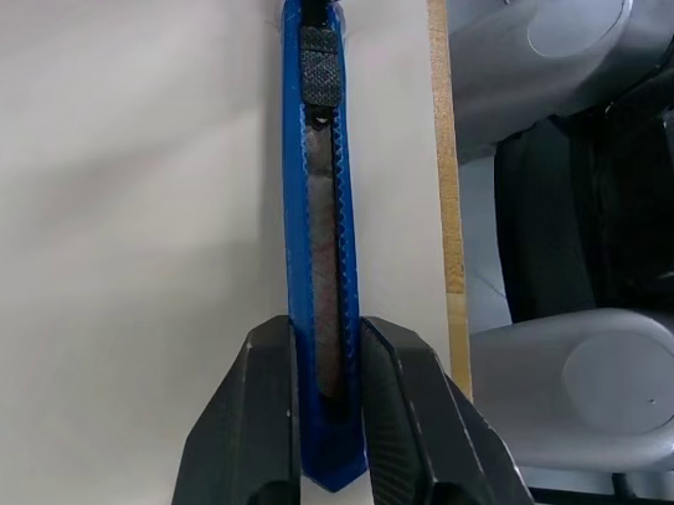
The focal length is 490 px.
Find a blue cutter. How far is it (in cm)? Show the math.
Location: (319, 236)
Endpoints: (286, 247), (354, 244)
Size in pixels = √((354 − 286)² + (247 − 244)²) = 68 px
Real size ≈ 1.5 cm
Distance = focal length × real size ÷ size in pixels = 490 × 1.5 ÷ 68 = 10.8 cm
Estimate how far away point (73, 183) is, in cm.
11.5
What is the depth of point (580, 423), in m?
0.29
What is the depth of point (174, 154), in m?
0.12
